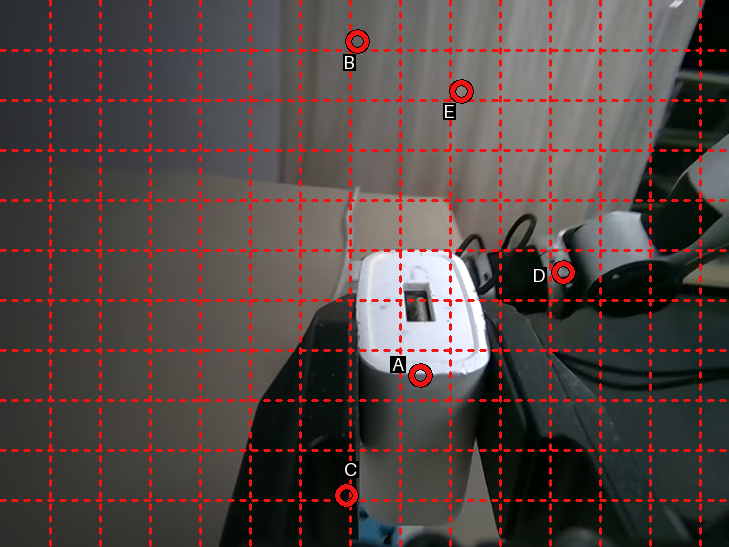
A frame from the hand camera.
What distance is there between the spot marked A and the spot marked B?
147.2 cm

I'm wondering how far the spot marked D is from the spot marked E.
128.8 cm

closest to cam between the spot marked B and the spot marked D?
The spot marked D

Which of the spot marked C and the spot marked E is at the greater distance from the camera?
The spot marked E

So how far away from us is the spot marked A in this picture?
6.9 cm

